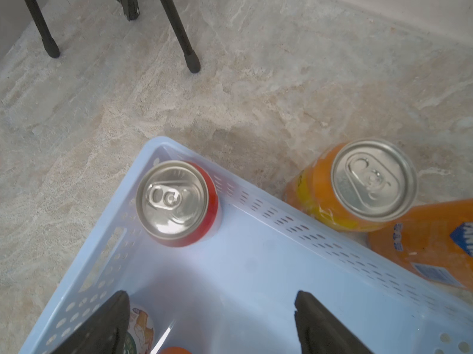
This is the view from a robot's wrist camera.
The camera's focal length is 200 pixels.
[request] Sweeping your eyes across the image from left to right, which do you reach first, the red aluminium can at 179,212 or the orange aluminium can at 355,189?
[reply] The red aluminium can
[request] Would it be wrong to say the gripper is to the left of the orange aluminium can at 355,189 in the wrist camera image?
[reply] No
